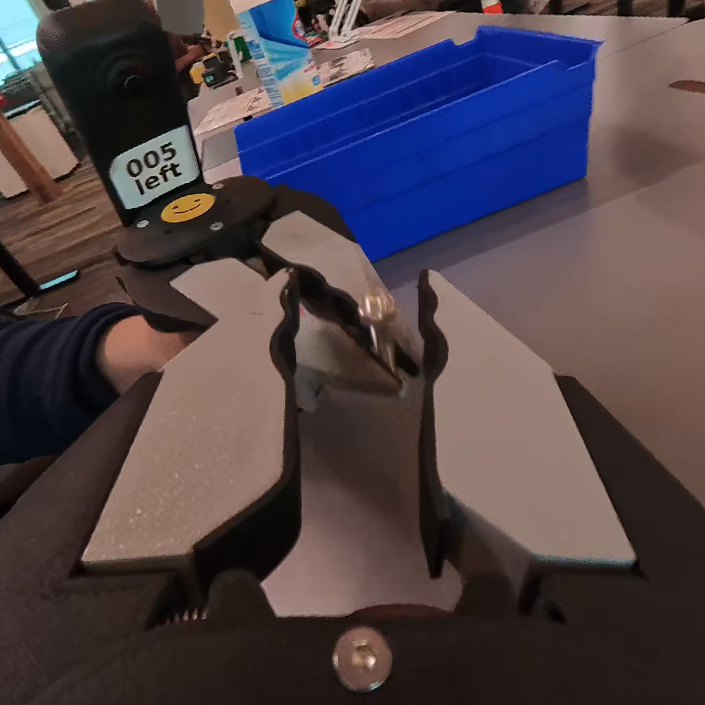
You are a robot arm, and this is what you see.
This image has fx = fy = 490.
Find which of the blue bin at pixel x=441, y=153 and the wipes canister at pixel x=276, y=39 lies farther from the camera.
The wipes canister is more distant.
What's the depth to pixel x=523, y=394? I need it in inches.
Pixel x=523, y=394 sits about 3.5 inches away.
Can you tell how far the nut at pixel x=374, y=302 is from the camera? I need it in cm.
Approximately 13.9 centimeters.
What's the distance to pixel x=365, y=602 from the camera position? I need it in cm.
The depth is 21.0 centimeters.
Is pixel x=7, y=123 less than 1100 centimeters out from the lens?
Yes
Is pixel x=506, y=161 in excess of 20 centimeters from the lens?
Yes
